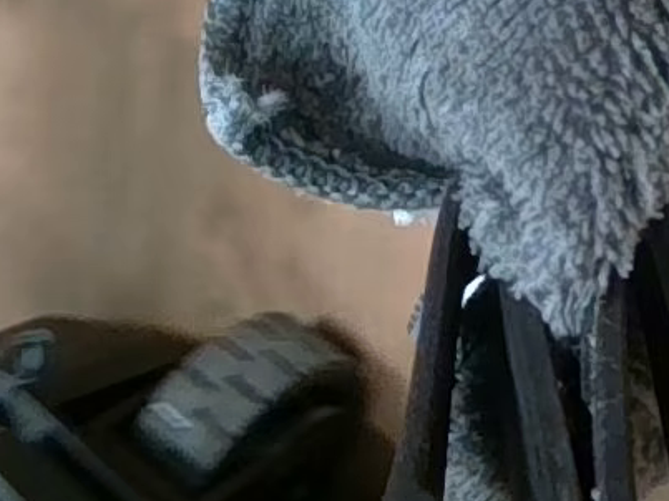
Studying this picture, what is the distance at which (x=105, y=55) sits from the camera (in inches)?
27.36

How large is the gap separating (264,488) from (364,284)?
0.123 metres

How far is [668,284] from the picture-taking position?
0.100 meters

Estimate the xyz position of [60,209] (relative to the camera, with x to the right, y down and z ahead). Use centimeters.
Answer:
(-19.9, -3.1, 81.3)

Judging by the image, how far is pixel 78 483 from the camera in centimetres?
50.5

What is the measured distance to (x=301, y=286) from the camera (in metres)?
0.646

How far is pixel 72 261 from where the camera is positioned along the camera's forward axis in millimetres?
831

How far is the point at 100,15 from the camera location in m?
0.681

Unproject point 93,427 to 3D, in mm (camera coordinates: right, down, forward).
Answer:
(-118, 86, 549)

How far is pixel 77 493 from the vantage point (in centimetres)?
50.1

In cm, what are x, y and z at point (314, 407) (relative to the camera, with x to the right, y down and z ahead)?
(-1.1, 8.5, 59.3)

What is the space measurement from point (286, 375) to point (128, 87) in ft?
0.756

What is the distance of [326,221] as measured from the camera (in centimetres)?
60.8

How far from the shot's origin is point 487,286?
103 millimetres
